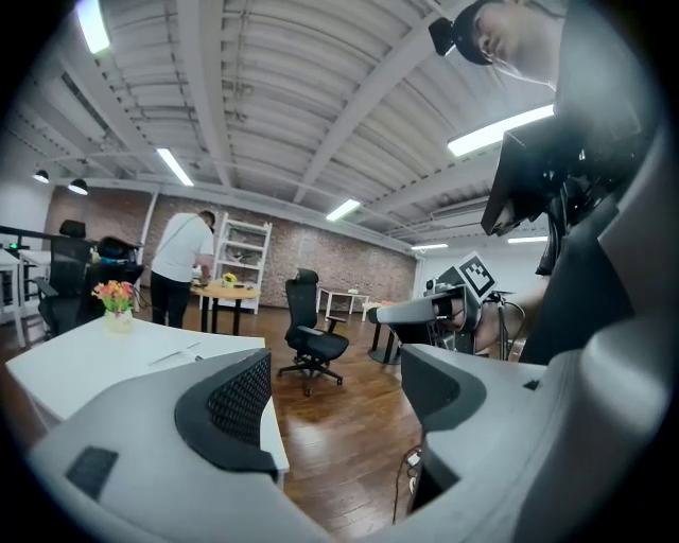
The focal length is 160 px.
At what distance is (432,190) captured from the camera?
225.2cm

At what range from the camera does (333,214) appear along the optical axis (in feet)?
10.754

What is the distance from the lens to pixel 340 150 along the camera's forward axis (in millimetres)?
2070

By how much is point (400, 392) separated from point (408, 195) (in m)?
3.059

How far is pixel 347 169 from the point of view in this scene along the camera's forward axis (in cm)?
252.1

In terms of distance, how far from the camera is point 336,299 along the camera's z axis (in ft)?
15.465

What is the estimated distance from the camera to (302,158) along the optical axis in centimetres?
236.4

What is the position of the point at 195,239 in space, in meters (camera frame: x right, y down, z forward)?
(-1.235, -0.271, 1.092)

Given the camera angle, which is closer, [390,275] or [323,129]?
[323,129]

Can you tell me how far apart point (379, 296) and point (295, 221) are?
11.964ft

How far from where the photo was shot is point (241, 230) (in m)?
3.411

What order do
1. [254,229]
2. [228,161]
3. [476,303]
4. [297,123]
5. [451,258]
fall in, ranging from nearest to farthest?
[476,303] < [297,123] < [228,161] < [254,229] < [451,258]

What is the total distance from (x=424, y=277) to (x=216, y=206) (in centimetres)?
695.1

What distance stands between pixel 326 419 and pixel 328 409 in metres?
0.110

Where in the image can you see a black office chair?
(310, 337)

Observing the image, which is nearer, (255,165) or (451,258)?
(255,165)

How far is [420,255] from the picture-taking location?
19.168 feet

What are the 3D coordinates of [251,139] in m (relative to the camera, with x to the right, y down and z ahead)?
(-1.348, -2.024, 1.874)
